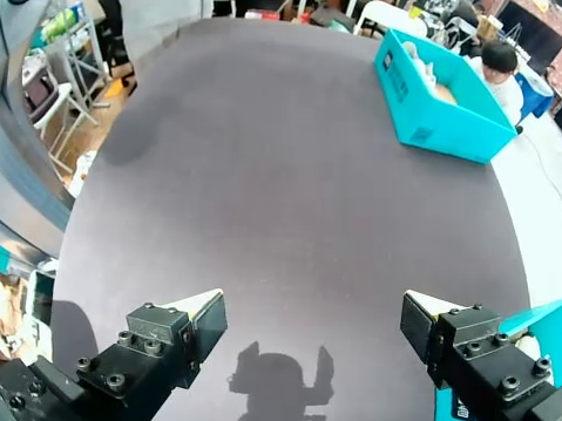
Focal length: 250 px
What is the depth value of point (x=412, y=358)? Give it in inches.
~11.3 in
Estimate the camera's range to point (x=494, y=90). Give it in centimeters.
~86.3 cm
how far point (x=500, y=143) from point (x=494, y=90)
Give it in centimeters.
~92.7 cm
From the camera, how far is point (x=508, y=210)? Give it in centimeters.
~43.4 cm
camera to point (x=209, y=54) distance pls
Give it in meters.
~0.578 m
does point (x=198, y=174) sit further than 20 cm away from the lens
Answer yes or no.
yes
